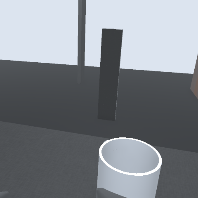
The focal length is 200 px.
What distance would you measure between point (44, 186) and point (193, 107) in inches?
106.31

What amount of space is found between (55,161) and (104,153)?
0.511 feet

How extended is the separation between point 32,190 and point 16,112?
7.048ft

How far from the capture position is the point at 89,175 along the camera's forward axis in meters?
0.357

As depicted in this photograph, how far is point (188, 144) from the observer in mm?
1858

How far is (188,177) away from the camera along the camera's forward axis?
0.371m

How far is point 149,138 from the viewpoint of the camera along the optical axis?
6.259ft

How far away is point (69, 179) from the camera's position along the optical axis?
0.344 m

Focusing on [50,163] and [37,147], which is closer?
[50,163]

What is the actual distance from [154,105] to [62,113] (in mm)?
1217

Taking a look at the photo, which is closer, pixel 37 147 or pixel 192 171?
pixel 192 171

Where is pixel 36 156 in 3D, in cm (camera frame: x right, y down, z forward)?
(-12.5, 11.5, 39.4)

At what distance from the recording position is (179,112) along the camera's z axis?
2510 millimetres

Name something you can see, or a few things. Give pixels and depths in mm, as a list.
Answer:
- mug (130, 162): 291 mm

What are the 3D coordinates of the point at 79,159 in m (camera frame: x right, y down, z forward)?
(-0.039, 0.119, 0.395)

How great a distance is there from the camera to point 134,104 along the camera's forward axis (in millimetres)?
2687

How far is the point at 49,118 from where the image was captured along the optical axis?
216.5 centimetres
